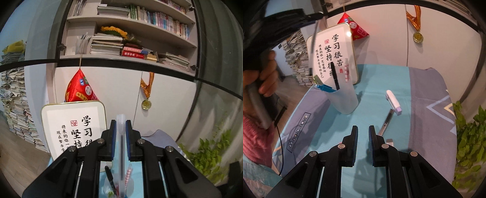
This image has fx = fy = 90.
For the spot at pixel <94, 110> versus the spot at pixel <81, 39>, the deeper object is the spot at pixel <81, 39>.
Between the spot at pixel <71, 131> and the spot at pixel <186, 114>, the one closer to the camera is the spot at pixel <71, 131>.
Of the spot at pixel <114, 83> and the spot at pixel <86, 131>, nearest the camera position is the spot at pixel <86, 131>.
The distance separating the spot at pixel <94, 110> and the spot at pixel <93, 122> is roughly 4 cm.
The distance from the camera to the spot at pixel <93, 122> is 25 cm.
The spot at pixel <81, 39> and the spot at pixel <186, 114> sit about 100 cm from each other.
